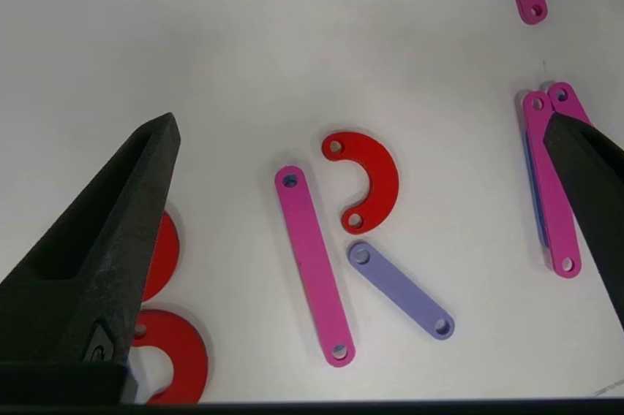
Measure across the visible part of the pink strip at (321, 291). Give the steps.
Actual size ≈ 13.2 cm
Endpoints: (285, 166), (343, 366)
Apparent size = √((343 - 285)² + (366 - 166)²) = 208 px
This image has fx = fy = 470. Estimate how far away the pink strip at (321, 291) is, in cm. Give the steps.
Depth = focal length × actual size / apparent size = 470 × 13.2 / 208 = 29.8 cm
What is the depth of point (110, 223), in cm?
8.7
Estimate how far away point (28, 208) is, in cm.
29.3
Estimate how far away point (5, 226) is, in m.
0.291
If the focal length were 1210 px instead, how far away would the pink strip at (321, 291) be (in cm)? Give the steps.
Depth = focal length × actual size / apparent size = 1210 × 13.2 / 208 = 76.8 cm
